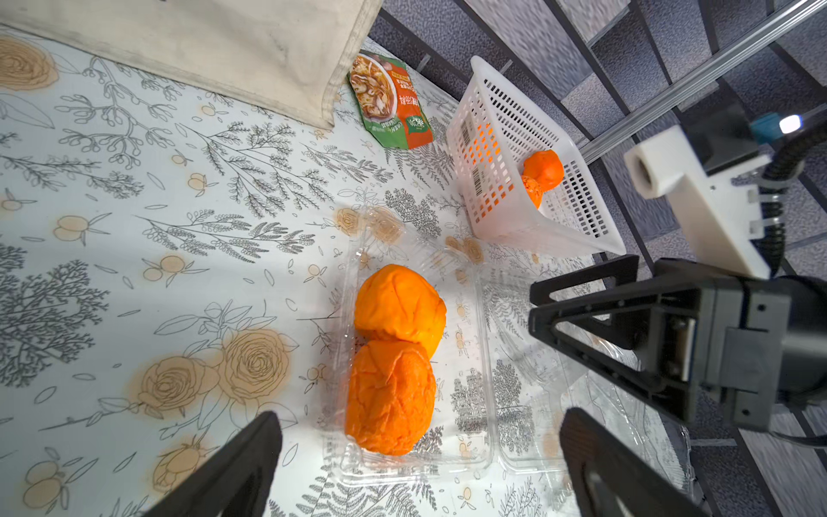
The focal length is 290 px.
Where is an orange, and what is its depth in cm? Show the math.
Location: (392, 393)
Edge pixels: (348, 392), (434, 402)
Size in pixels = √((434 - 348)² + (402 - 392)²) = 87 px
True size ≈ 5.8 cm
Depth = focal length × true size / size in pixels = 290 × 5.8 / 87 = 19.3 cm
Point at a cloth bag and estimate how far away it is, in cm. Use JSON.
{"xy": [271, 52], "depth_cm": 25.1}
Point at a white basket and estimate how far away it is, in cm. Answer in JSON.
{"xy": [489, 191], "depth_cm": 36.5}
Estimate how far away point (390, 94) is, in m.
0.40
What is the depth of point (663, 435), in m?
0.56
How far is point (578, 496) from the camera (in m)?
0.09
